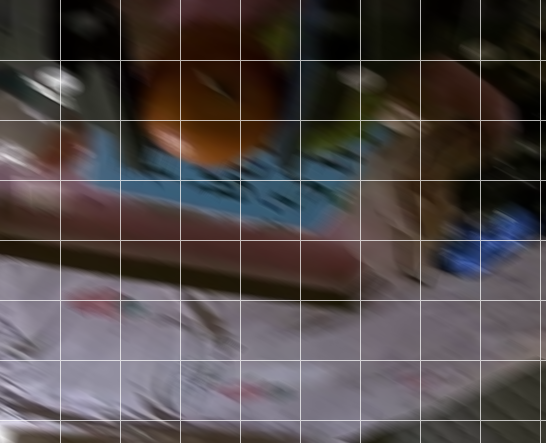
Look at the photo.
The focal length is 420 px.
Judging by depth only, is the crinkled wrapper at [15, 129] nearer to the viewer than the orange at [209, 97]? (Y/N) N
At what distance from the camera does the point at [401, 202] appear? ~21.4 cm
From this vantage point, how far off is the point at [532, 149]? ~12.0 cm
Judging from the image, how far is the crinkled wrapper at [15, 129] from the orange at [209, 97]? ~10.1 cm
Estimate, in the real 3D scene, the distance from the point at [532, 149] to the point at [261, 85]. ~9.4 cm
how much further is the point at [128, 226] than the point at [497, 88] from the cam ~10.2 cm
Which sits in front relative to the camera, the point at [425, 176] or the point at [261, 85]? The point at [261, 85]
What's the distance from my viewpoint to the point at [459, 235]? ~17.8 cm
